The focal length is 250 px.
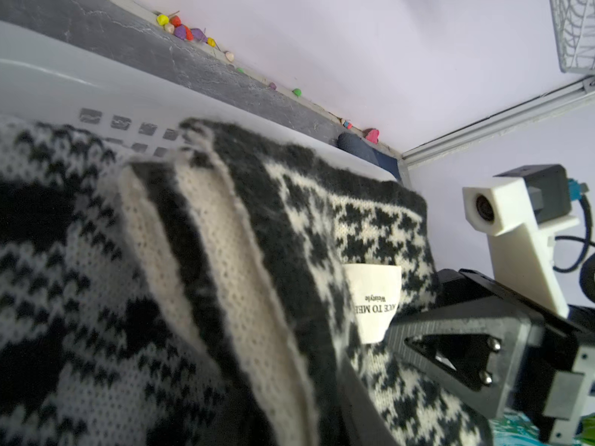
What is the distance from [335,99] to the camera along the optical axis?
0.436 meters

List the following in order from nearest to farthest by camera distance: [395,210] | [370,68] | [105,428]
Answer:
[105,428], [395,210], [370,68]

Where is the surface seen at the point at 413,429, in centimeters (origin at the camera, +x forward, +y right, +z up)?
(14.6, 6.6, -11.0)

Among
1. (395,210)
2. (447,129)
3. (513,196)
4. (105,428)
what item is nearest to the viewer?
(105,428)

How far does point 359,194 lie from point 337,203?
0.069 ft

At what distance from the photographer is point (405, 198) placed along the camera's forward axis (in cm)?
18.5

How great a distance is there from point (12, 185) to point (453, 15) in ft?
1.451

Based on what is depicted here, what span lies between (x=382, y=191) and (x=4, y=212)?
176 mm

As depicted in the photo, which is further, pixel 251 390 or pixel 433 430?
pixel 433 430

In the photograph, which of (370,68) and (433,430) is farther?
(370,68)

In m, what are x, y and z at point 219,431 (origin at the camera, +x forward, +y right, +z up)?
(0.059, -0.019, -0.046)

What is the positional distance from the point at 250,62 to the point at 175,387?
0.345 m

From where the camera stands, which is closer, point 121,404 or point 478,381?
point 121,404

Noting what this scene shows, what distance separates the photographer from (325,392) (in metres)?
0.066

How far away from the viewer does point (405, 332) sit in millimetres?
149

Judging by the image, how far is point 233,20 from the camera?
10.68 inches

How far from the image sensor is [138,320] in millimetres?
97

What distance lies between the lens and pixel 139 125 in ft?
0.347

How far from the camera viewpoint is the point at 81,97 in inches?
3.42

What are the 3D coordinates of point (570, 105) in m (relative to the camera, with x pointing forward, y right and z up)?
(0.519, 0.552, 0.223)

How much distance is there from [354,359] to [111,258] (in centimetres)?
9.8

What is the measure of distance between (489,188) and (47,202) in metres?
0.195

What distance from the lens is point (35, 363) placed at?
73 millimetres
